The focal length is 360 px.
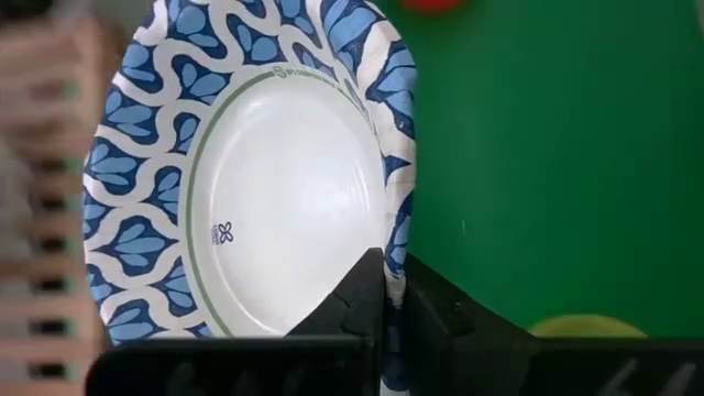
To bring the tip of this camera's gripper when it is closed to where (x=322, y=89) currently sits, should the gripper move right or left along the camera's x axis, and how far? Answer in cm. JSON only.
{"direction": "left", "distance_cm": 2.3}

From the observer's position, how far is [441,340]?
6.0 cm

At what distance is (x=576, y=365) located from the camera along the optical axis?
35mm

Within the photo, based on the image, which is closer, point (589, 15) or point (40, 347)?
point (40, 347)

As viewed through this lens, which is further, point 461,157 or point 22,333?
point 461,157

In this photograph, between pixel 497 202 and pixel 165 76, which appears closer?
pixel 165 76

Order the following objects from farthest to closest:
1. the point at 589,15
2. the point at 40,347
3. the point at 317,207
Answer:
the point at 589,15, the point at 40,347, the point at 317,207

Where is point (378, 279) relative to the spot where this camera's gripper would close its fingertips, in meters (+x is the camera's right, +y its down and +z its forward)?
(-0.005, -0.001, -0.027)

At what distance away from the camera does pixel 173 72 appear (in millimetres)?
153

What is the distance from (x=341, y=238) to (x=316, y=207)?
0.061 ft

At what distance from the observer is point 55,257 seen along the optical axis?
0.23 m

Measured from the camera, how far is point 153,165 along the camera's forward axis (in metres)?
0.16

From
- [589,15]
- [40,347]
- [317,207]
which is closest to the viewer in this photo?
[317,207]

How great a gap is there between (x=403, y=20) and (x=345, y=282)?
1.223 ft

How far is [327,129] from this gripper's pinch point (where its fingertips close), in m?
0.06

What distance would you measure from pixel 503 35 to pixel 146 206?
0.36m

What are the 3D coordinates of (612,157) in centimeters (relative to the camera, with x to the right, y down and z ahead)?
(24.2, -4.1, 33.3)

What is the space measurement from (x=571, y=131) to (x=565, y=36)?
94 millimetres

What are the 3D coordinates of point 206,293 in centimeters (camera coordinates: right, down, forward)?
(-7.0, 4.3, 16.7)

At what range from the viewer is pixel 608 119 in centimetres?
33.5

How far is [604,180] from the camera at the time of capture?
33.3cm

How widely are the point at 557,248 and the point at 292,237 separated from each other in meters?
0.29

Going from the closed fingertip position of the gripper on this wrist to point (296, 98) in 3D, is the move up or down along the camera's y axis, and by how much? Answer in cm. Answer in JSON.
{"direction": "up", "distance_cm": 6.3}

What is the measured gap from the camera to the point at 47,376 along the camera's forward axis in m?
0.23

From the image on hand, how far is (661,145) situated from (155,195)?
41.0 centimetres

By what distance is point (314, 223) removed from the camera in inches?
5.97

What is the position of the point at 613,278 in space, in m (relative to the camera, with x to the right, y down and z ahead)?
(0.240, 0.072, 0.327)
